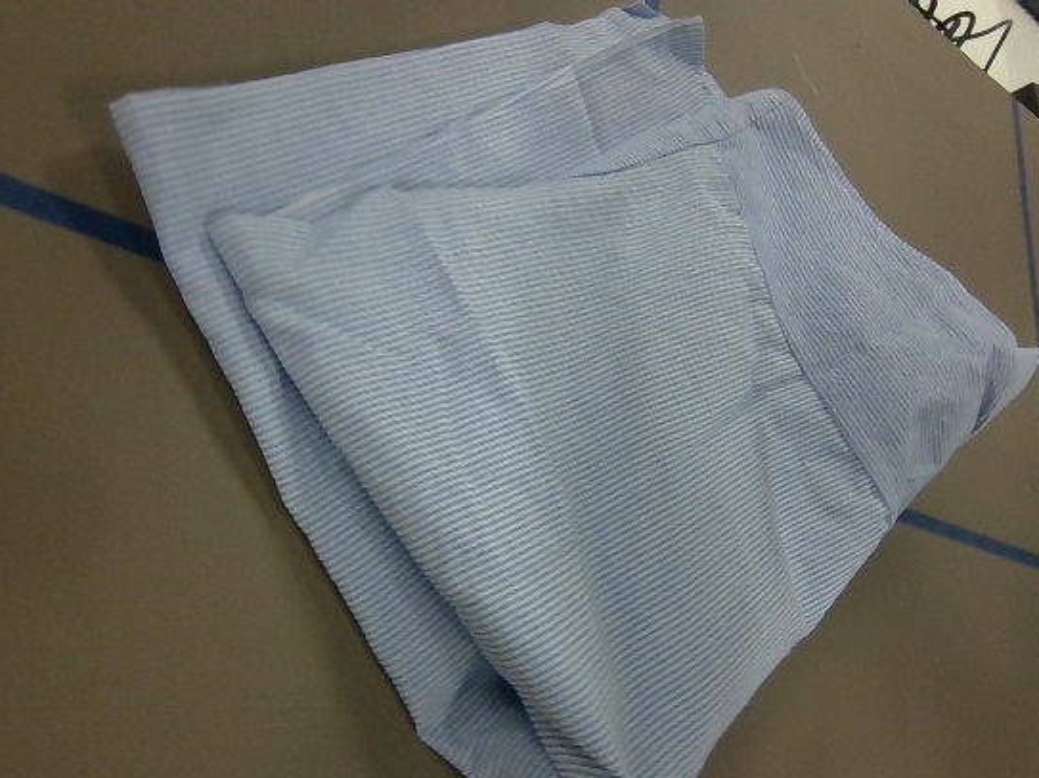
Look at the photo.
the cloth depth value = 371 mm
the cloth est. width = 321 mm
